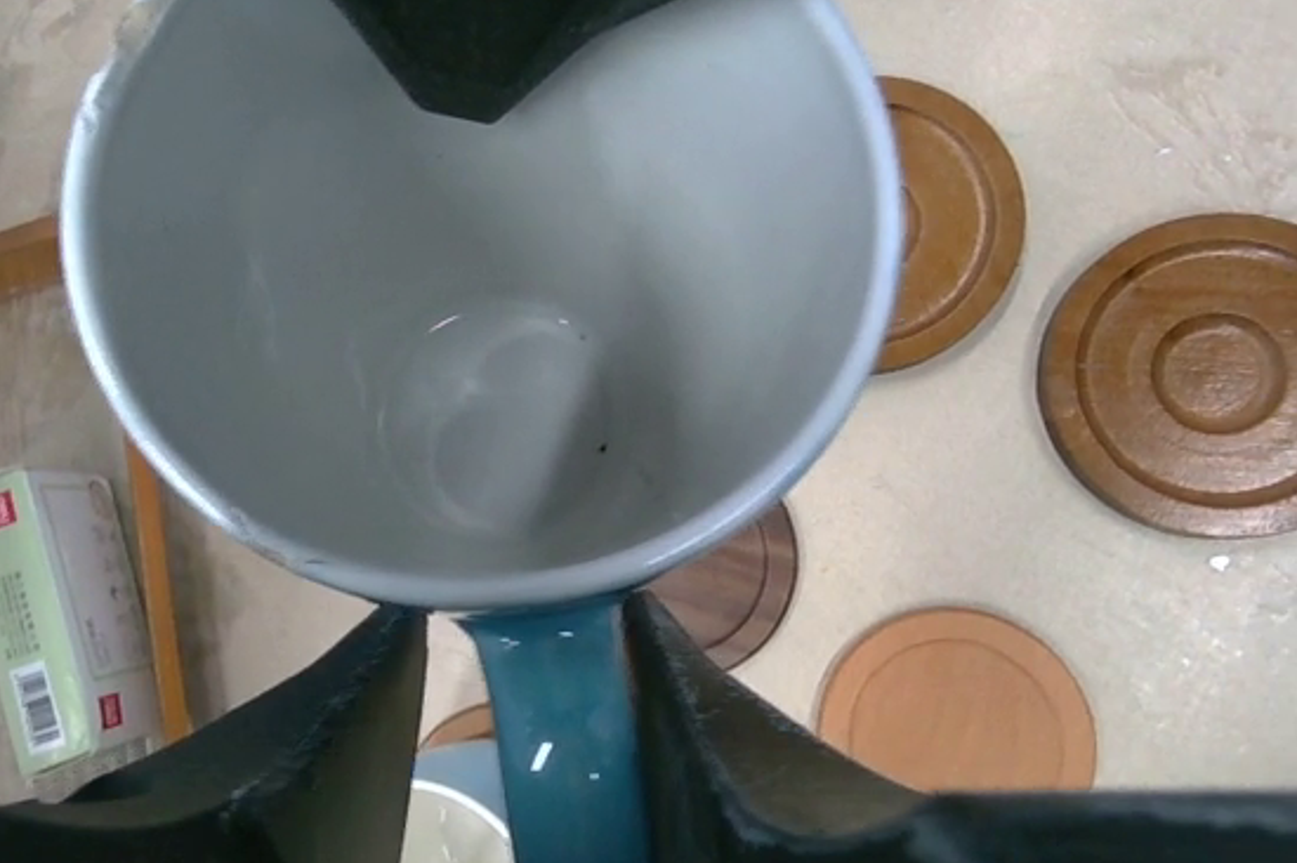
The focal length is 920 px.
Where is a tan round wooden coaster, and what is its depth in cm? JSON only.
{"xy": [1177, 366], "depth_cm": 30.8}
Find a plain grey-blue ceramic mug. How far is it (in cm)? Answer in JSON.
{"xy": [479, 373], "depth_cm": 16.2}
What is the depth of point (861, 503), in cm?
33.3
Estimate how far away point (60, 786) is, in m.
0.353
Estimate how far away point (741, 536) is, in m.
0.336
